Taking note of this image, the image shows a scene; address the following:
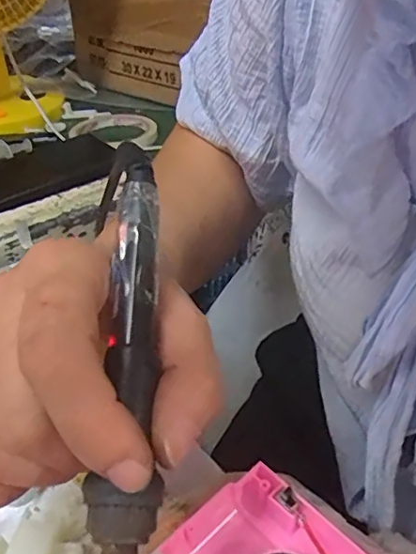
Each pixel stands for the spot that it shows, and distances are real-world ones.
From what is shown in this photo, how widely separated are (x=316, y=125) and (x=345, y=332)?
9.6cm

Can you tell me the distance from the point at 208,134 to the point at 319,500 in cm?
22.9

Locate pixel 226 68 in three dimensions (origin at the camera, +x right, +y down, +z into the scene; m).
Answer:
(0.011, -0.124, 0.326)

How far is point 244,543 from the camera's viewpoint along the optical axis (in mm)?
232

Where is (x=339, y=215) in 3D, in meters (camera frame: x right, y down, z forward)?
(0.056, -0.027, 0.243)

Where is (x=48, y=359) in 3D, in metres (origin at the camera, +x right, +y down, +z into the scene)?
(-0.041, 0.021, 0.145)

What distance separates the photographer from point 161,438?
0.541ft

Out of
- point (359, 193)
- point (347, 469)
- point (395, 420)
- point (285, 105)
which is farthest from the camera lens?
point (347, 469)

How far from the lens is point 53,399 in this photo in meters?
0.143

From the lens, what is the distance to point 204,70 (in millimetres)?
344

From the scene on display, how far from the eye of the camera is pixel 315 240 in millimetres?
268

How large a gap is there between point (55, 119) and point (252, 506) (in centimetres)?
55.6

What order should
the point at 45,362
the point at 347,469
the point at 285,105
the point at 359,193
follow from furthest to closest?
the point at 347,469 → the point at 285,105 → the point at 359,193 → the point at 45,362

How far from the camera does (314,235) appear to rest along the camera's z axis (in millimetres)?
270

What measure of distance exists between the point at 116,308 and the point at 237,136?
186 mm

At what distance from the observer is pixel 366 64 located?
7.96 inches

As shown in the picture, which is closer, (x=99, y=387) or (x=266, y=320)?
(x=99, y=387)

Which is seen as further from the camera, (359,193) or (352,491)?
(352,491)

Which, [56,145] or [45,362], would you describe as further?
[56,145]

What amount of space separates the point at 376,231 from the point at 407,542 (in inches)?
4.97

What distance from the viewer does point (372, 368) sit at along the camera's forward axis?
0.224 metres

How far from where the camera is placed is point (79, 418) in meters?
0.144
